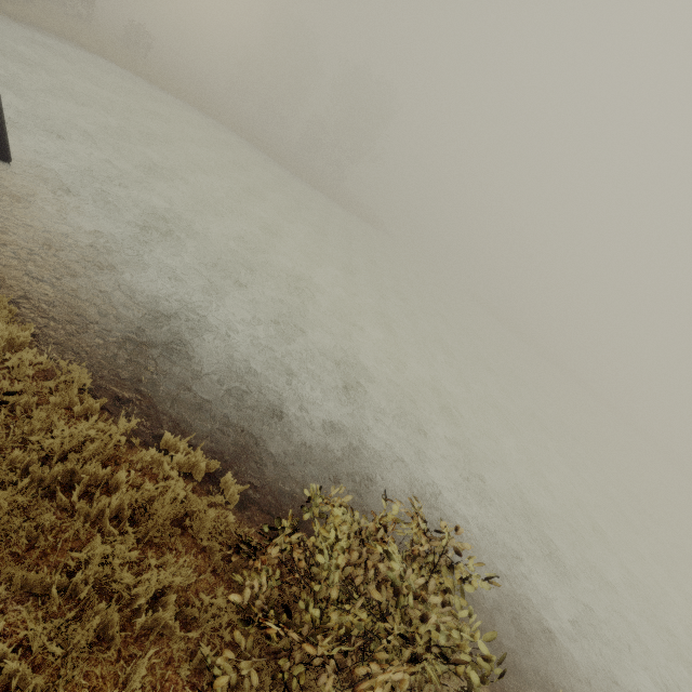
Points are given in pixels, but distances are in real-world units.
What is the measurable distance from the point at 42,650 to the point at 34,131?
513 inches

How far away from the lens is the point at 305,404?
8023 mm

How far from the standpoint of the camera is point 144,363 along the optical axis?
6043mm

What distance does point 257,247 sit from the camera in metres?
14.4

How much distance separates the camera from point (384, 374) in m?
12.4

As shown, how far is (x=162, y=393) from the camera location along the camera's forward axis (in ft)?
19.0

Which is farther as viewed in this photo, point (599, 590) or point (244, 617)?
point (599, 590)

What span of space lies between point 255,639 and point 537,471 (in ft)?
46.6

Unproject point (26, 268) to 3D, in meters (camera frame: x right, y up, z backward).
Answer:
(-5.59, 1.35, -6.05)

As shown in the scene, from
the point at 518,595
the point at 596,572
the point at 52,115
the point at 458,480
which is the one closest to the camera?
the point at 518,595

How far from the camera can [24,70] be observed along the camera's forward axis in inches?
519

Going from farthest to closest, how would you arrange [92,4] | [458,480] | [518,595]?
[92,4], [458,480], [518,595]

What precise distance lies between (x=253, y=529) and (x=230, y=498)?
2.09ft

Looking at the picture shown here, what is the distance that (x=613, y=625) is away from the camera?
9000mm

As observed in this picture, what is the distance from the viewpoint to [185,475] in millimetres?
4941

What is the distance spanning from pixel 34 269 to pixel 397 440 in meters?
8.56

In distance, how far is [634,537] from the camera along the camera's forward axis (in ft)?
52.8

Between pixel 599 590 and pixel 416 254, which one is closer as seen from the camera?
pixel 599 590

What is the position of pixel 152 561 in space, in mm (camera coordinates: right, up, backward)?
(-1972, -2204, -3535)

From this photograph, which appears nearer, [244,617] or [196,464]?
[244,617]
